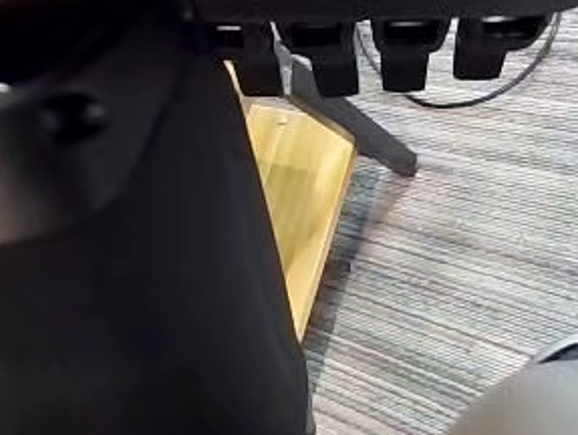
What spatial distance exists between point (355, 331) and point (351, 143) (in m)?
0.209

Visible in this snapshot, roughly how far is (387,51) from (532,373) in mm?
59

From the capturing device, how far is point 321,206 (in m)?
0.577

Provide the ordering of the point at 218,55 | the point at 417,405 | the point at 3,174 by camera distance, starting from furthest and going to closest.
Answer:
the point at 417,405 > the point at 218,55 > the point at 3,174

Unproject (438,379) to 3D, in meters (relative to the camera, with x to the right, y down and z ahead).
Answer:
(0.149, 0.160, 0.601)

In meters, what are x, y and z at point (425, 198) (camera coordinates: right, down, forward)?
(0.148, -0.020, 0.639)

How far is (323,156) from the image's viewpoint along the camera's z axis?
57.6 cm

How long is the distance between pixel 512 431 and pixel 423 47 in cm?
5.9

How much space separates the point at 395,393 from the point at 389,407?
0.051ft

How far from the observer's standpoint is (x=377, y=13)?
69mm

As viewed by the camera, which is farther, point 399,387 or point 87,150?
point 399,387

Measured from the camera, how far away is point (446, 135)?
63.8 centimetres

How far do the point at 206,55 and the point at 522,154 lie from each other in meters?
0.585

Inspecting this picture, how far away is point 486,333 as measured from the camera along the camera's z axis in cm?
58.3

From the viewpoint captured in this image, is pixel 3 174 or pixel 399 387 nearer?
pixel 3 174

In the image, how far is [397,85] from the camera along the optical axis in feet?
0.370

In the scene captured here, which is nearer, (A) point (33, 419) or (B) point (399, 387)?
(A) point (33, 419)

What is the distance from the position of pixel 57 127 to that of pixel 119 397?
2.3 cm

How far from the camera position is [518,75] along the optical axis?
0.606m

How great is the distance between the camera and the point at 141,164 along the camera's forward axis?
0.050 metres

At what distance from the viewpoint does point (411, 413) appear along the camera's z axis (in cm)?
60.9

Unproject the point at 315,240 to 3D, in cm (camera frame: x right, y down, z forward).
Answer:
(2.6, 2.2, 57.9)

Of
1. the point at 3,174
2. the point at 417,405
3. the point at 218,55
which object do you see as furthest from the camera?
the point at 417,405
